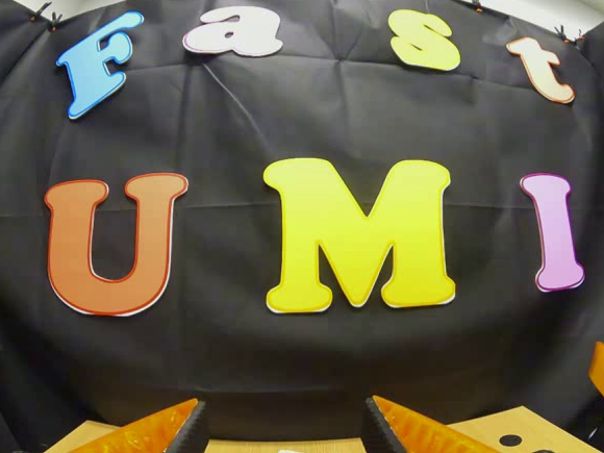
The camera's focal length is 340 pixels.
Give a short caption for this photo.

Colourful cut-out letters on a dark backdrop

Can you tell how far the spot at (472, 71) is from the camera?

It's 66.1 centimeters away.

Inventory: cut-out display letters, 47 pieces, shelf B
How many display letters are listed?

47 pieces

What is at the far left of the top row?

A letter F

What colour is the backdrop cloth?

Black

